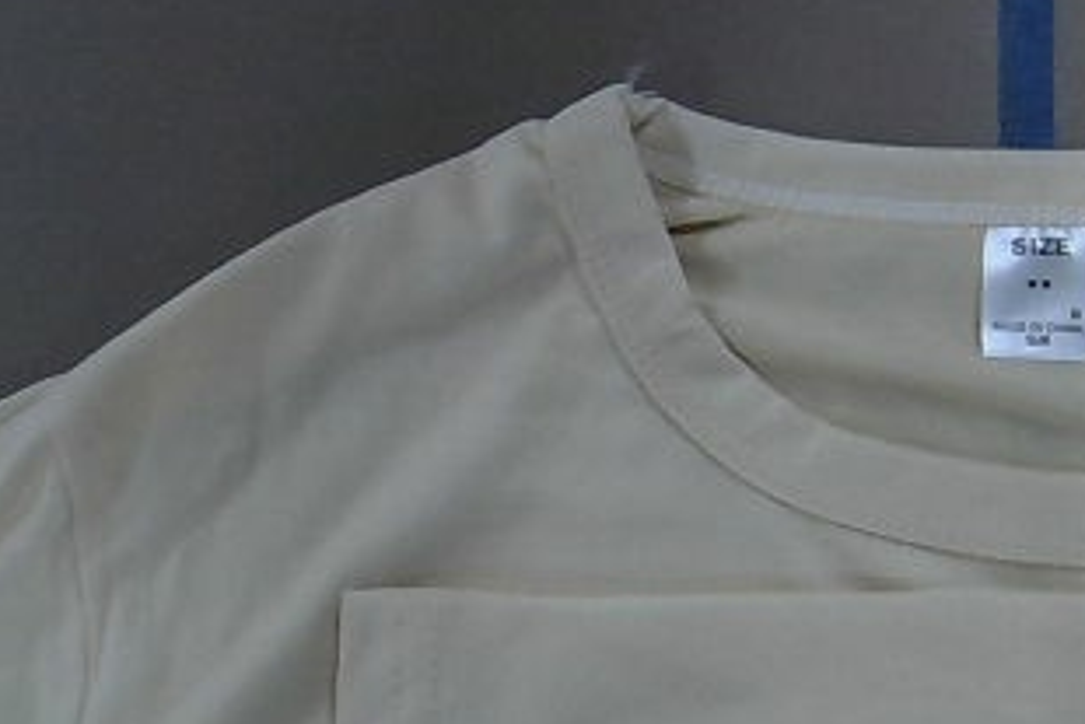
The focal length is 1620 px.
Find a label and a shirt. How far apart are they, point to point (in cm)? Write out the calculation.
Label: pixel (1037, 271), depth ≈ 30.7 cm
Shirt: pixel (572, 718), depth ≈ 31.1 cm
Offset across the image ≈ 12.3 cm
Depth offset = 31.1 - 30.7 = 0.4 cm
Distance = sqrt(offset across the image^2 + depth offset^2) = sqrt(12.3^2 + 0.4^2) = 12.3 cm
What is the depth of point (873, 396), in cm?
31.1
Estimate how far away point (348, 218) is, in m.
0.344
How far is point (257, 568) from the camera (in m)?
0.334
